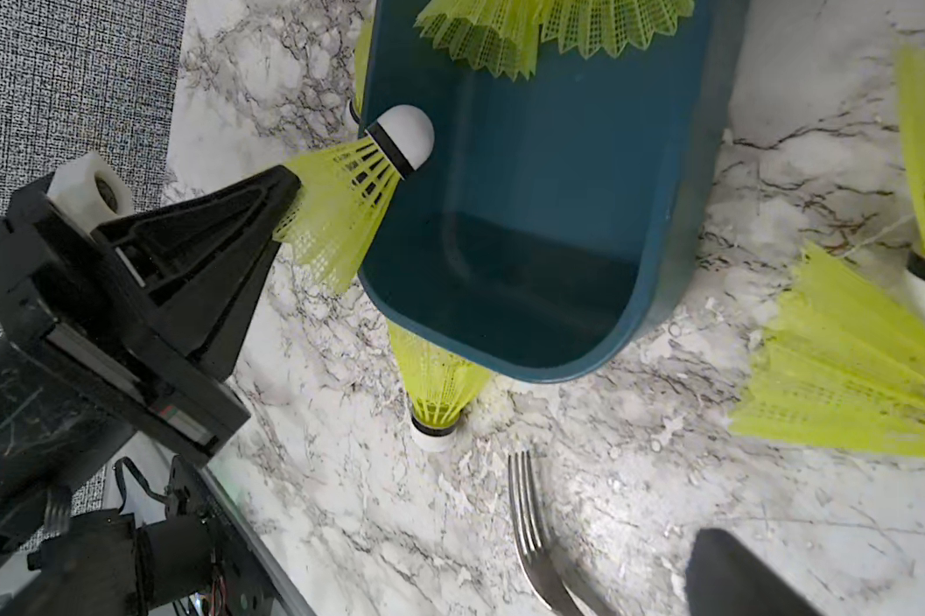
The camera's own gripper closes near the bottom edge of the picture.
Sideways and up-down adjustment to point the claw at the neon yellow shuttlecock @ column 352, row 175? left: 0.8 in and up: 0.1 in
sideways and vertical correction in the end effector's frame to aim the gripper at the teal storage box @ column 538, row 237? right: 2.7 in and down: 1.7 in
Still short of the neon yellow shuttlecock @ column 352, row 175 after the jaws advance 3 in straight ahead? yes
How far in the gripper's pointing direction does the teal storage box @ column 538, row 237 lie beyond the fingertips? roughly 8.1 in
